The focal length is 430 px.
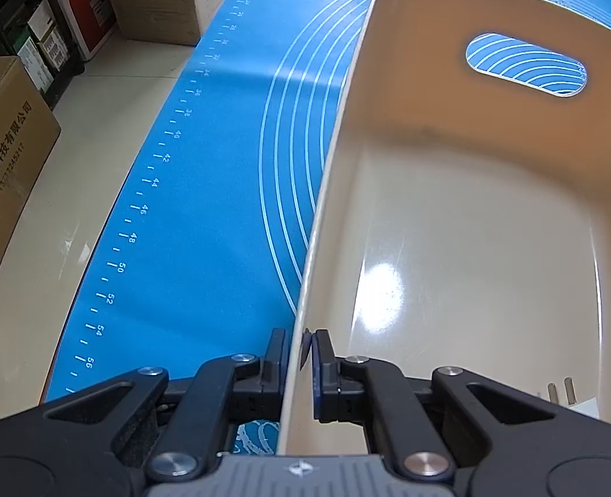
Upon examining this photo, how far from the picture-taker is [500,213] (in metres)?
0.25

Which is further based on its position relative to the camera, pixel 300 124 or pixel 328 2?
pixel 328 2

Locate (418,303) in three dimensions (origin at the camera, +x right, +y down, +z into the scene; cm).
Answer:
(6.1, 3.0, 22.8)

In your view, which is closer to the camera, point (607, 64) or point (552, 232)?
point (607, 64)

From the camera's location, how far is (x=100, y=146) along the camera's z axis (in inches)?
31.65

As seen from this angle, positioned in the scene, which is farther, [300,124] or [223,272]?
[300,124]

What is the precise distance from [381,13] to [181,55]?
88.1 cm

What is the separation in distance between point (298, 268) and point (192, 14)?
2.760 feet

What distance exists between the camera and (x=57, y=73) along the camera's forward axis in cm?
82.1

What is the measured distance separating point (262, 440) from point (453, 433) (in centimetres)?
13.8

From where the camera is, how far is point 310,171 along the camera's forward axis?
262 mm

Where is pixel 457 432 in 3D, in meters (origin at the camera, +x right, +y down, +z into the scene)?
(0.029, 0.035, 0.074)

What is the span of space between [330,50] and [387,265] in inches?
7.11

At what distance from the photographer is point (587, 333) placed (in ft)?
0.71

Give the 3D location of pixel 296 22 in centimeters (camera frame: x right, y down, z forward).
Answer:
(-0.7, -18.7, 32.3)

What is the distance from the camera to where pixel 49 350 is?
63.3 cm

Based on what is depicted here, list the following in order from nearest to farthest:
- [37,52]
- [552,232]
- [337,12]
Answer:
[552,232]
[337,12]
[37,52]

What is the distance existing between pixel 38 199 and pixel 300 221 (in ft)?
2.42

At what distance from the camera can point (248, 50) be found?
1.007 ft

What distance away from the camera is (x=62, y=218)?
733 millimetres

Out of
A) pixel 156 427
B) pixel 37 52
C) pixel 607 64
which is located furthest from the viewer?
pixel 37 52

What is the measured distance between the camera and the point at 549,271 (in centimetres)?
23.5

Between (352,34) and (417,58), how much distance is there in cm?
11.9
